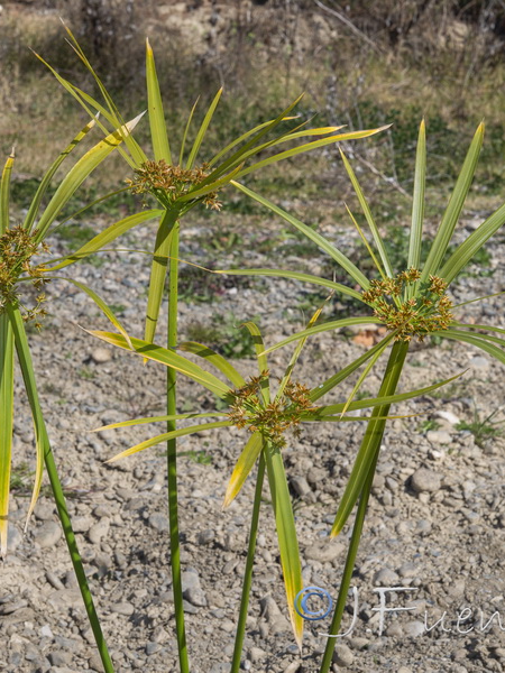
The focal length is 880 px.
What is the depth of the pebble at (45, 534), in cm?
279.9
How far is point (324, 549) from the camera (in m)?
2.701
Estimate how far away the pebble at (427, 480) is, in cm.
295.7
